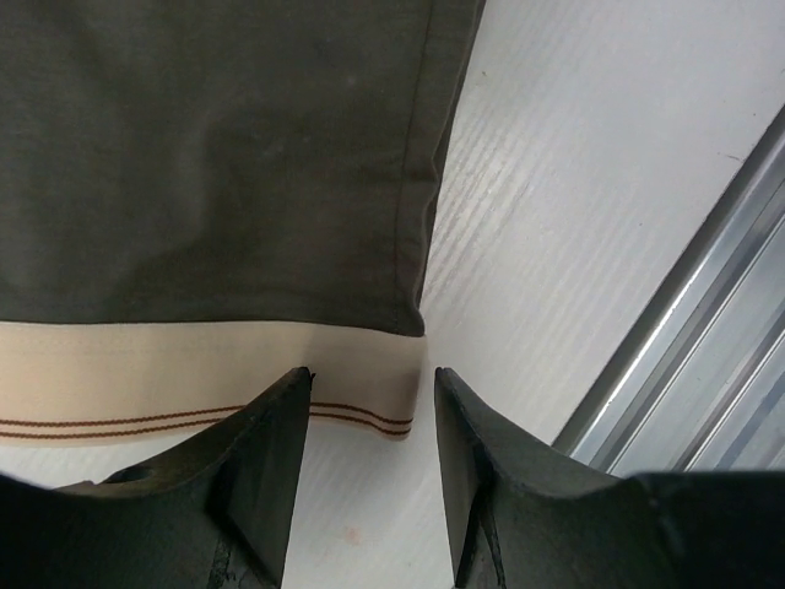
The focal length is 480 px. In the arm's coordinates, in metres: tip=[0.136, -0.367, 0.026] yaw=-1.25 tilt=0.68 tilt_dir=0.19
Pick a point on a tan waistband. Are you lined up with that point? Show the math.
Tan waistband: at (77, 383)
Where the gripper would land if lowered straight down: (372, 366)
Error right in the picture ≈ -0.089 m
Error up in the picture ≈ -0.001 m
Picture right, in the arm's axes = (cos(yaw), sin(yaw)) = (cos(-1.25), sin(-1.25)) = (0.315, -0.949)
Picture up, in the arm's axes = (-sin(yaw), cos(yaw)) = (0.949, 0.315)
Move = error right · picture right + error up · picture up = -0.089 · (0.315, -0.949) + (-0.001) · (0.949, 0.315) = (-0.029, 0.084) m
Target = tip + move = (0.136, -0.367) + (-0.029, 0.084) = (0.107, -0.283) m
Length of the move = √((-0.029)² + 0.084²) = 0.089 m
Lined up (within 0.02 m)? 0.089 ≥ 0.02, so no
